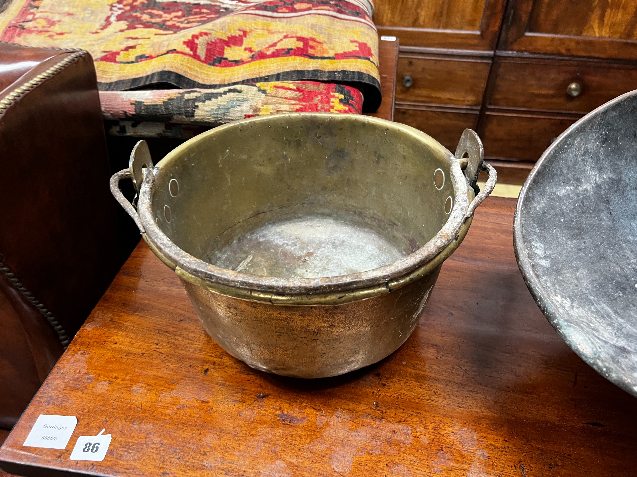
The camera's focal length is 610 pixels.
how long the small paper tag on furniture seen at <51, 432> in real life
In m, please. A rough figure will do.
0.05
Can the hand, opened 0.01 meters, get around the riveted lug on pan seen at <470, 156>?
No
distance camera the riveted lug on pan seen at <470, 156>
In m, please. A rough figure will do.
0.56
